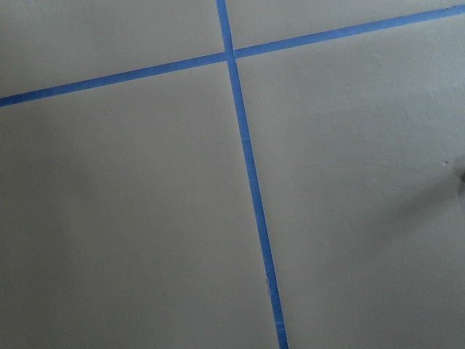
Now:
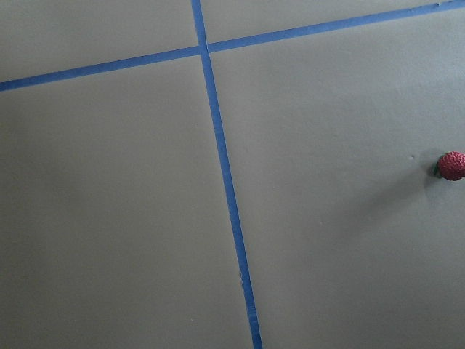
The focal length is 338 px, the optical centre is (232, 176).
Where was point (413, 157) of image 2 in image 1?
[446, 163]
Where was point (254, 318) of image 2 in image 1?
[281, 326]
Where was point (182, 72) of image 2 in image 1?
[208, 78]
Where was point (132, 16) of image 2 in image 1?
[159, 23]
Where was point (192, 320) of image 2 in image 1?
[219, 326]
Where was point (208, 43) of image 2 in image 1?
[235, 49]
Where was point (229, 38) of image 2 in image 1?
[256, 43]
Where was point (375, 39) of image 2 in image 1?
[407, 41]
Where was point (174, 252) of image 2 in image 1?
[200, 259]
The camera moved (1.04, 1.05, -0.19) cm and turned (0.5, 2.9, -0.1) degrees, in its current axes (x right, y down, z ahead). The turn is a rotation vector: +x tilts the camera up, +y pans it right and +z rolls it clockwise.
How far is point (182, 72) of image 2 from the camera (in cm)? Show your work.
Same point in image 1: (208, 78)
Lens distortion: small
Without the rotation = (208, 78) rotated by (-0.5, -2.9, 0.1) degrees = (191, 81)
Parallax in x = 191 - 182 = 9 px, too small to triangulate
Depth ≈ 37.3 cm
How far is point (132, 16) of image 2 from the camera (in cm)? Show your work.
Same point in image 1: (159, 23)
Lens distortion: small
Without the rotation = (159, 23) rotated by (-0.5, -2.9, 0.1) degrees = (141, 25)
Parallax in x = 141 - 132 = 9 px, too small to triangulate
Depth ≈ 37.3 cm
